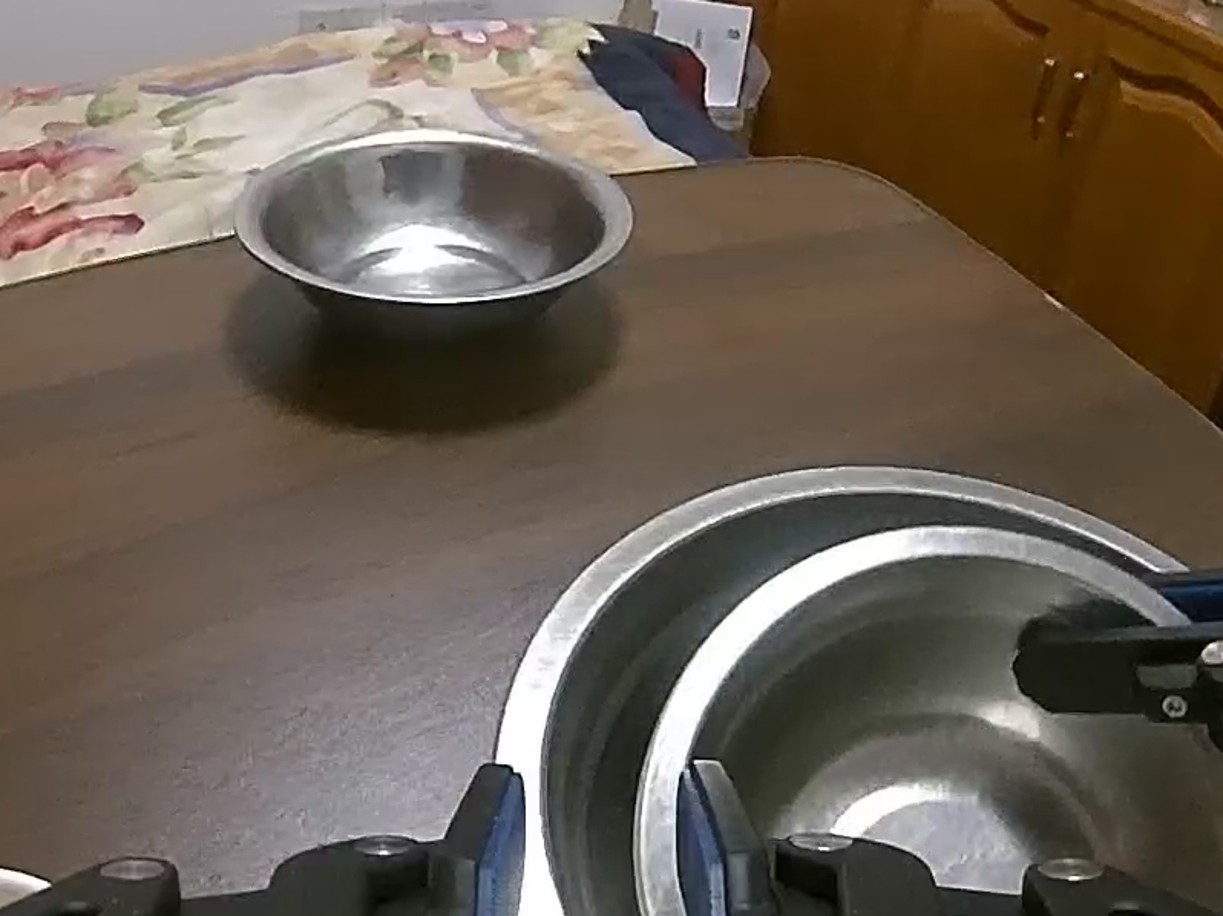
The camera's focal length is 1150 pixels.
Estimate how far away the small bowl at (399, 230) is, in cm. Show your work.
True span ≈ 13.0 cm
Edges: (236, 232), (629, 232)
Apparent span = 629 - 236 = 393 px
Depth = focal length · true span / apparent span = 1150 · 13.0 / 393 = 38.0 cm
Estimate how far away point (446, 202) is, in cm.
41.8
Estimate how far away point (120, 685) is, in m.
0.251
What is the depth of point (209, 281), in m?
0.393
